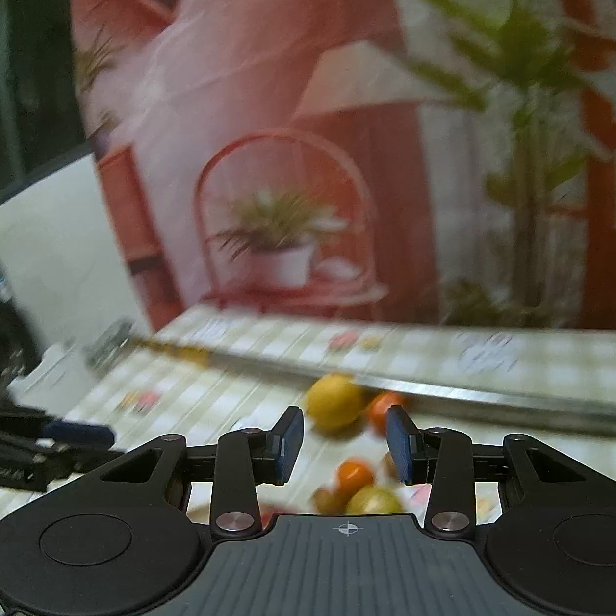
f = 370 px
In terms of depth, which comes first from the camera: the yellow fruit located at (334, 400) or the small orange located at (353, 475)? the small orange
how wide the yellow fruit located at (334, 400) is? about 5.6 centimetres
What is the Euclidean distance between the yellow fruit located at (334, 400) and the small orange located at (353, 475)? about 9.0 centimetres
